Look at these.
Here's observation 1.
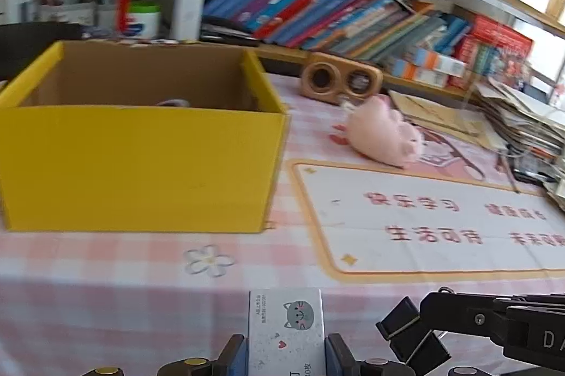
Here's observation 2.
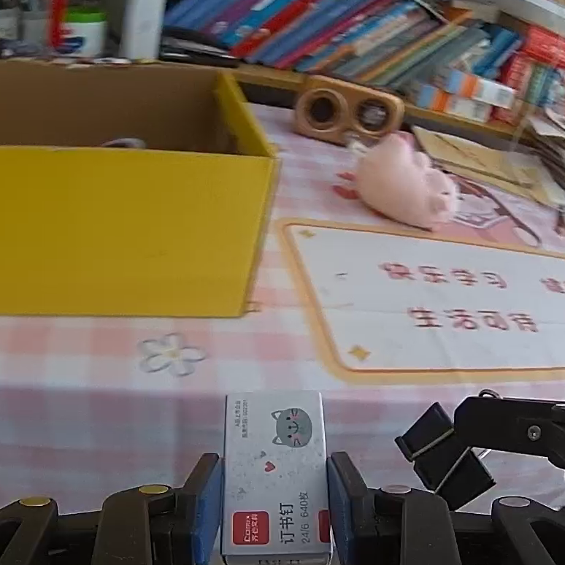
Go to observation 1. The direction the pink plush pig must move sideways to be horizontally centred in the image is left.
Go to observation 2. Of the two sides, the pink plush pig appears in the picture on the right.
